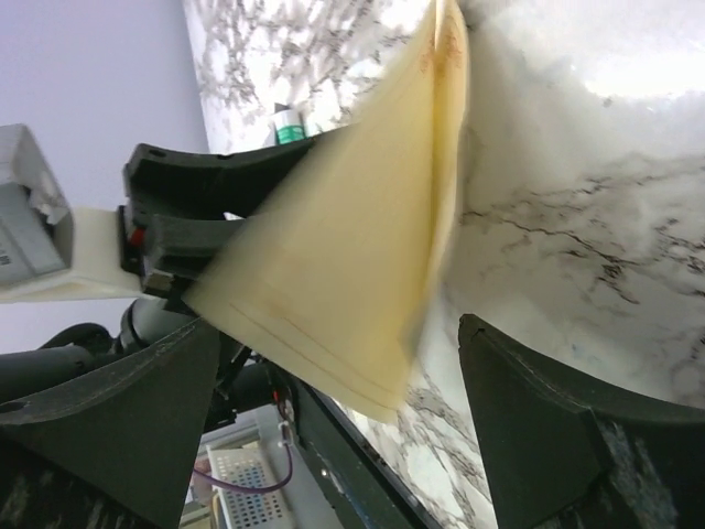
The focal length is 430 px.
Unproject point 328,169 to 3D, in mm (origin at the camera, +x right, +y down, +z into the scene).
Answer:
(-9, -31, 138)

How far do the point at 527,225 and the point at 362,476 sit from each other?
0.307 meters

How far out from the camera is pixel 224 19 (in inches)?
19.32

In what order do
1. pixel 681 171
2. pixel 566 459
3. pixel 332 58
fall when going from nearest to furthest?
pixel 566 459, pixel 681 171, pixel 332 58

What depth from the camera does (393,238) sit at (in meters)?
0.155

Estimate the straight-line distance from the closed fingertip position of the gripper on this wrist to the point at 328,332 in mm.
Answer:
6

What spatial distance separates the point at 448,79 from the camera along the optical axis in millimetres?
164

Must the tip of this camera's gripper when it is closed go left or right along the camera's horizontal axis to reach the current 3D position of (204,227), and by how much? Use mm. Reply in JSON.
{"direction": "left", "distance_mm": 51}

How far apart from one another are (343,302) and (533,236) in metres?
0.073

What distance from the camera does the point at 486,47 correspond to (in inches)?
6.21

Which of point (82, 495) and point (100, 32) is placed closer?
point (82, 495)

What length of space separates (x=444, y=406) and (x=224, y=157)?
0.176 meters

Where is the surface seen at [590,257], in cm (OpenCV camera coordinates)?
(7.5, -0.3, 13.7)

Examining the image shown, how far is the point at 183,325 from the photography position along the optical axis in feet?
0.648

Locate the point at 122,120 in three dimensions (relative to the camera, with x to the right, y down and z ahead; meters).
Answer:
(-0.394, -0.248, 0.726)

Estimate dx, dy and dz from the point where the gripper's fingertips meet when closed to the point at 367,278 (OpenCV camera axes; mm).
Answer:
(10, -16, 5)

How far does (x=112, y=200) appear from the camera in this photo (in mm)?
741

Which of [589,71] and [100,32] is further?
[100,32]

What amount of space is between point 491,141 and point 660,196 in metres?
0.065

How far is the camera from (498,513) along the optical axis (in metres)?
0.109

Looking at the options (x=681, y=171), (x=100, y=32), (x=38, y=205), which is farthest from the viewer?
(x=100, y=32)

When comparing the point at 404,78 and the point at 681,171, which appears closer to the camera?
the point at 681,171

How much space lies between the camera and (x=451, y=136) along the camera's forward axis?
6.53 inches

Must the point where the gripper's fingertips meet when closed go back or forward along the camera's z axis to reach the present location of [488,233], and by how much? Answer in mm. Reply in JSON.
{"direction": "forward", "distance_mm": 28}

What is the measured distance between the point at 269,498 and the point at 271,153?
0.725 metres

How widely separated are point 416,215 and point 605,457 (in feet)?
0.355

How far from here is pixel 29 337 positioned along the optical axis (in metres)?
0.721
